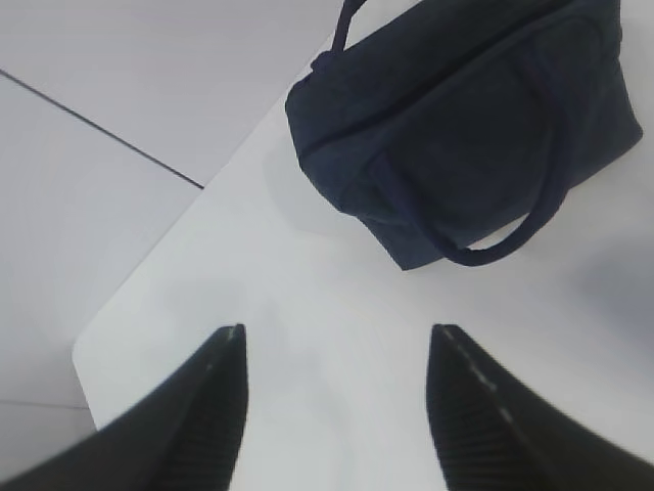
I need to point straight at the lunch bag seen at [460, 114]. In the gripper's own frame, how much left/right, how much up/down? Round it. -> Right by 3 inches; up by 1 inch
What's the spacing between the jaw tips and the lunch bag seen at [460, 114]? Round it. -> Approximately 10 inches
